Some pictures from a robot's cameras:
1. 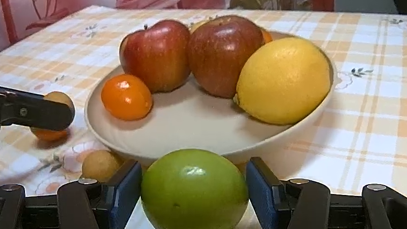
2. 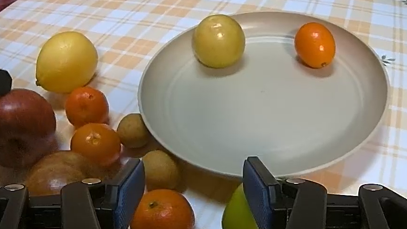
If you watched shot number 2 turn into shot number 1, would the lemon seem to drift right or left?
right
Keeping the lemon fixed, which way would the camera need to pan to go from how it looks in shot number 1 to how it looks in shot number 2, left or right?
right
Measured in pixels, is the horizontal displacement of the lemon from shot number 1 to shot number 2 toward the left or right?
left
